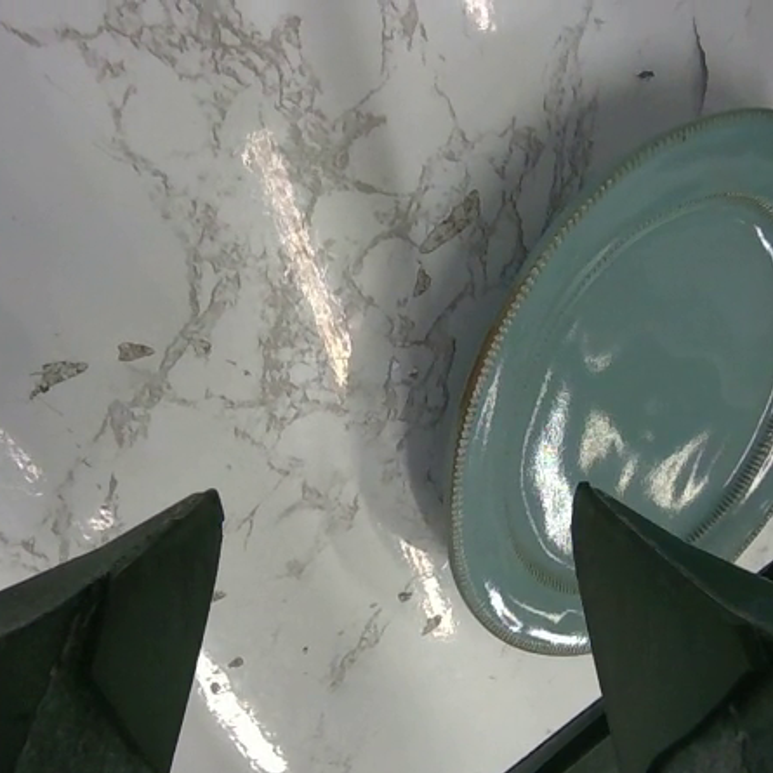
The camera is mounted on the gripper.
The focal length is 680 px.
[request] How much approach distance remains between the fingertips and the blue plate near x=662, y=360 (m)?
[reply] around 0.113 m
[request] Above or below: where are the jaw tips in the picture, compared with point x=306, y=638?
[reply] above
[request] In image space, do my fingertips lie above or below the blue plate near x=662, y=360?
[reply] below
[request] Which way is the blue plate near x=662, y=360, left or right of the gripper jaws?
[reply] right
